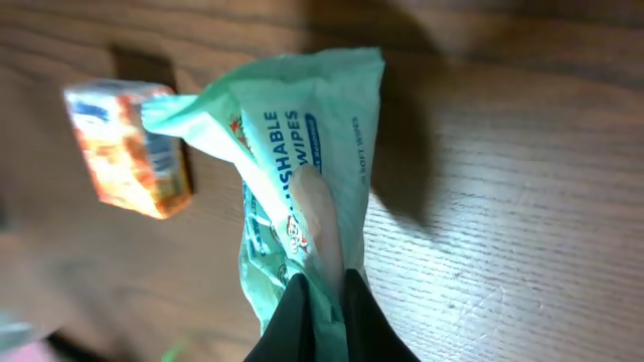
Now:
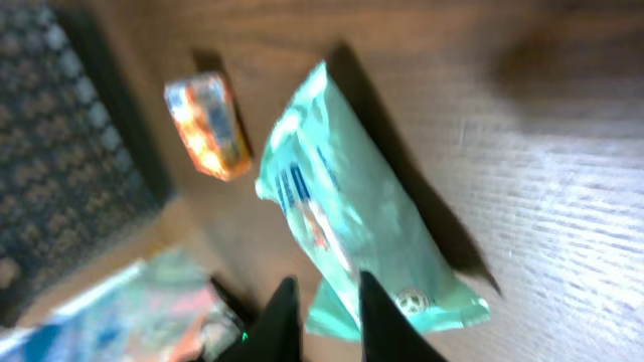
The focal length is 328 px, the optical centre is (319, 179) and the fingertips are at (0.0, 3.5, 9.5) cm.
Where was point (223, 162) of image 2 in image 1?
[156, 197]
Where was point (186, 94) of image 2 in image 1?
[118, 105]
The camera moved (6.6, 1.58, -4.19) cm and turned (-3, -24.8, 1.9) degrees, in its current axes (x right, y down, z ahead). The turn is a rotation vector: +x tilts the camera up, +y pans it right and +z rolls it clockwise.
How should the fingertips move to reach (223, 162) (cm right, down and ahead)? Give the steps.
In image 1: (156, 197)
Lens distortion: small
With the camera's turn undone = (156, 197) rotated by (3, 24.8, -1.9) degrees = (310, 181)
Disparity in x = 310 - 223 = 87 px
Pixels from centre = 310 - 319 = -9 px
Depth = (focal length · move right - pixels from centre · move ahead) / disparity = (328 · 6.6 - (-9) · (-4.19)) / 87 = (2164.8 - 37.71) / 87 = 2127.09 / 87 = 24.4 cm
Right of the camera = (x - centre x) · depth / focal length = (223 - 319) · 24.4 / 328 = -7.1 cm
Down from the camera = (y - centre y) · depth / focal length = (162 - 179) · 24.4 / 328 = -1.3 cm
From the fingertips = (right, down, depth) - fingertips = (-7.1, -1.3, 24.4) - (0.0, 3.5, 9.5) = (-7.1, -4.8, 14.9) cm
Would the fingertips close on that exact spot? no
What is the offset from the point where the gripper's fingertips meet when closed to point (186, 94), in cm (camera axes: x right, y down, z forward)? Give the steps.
In image 1: (118, 105)
Lens distortion: small
With the camera's turn undone = (118, 105) rotated by (3, 24.8, -1.9) degrees = (277, 102)
Disparity in x = 277 - 186 = 91 px
Pixels from centre = 277 - 319 = -42 px
Depth = (focal length · move right - pixels from centre · move ahead) / disparity = (328 · 6.6 - (-42) · (-4.19)) / 91 = (2164.8 - 175.98) / 91 = 1988.82 / 91 = 21.9 cm
Right of the camera = (x - centre x) · depth / focal length = (186 - 319) · 21.9 / 328 = -8.9 cm
Down from the camera = (y - centre y) · depth / focal length = (94 - 179) · 21.9 / 328 = -5.7 cm
From the fingertips = (right, down, depth) - fingertips = (-8.9, -5.7, 21.9) - (0.0, 3.5, 9.5) = (-8.9, -9.2, 12.4) cm
Would the fingertips close on that exact spot? no
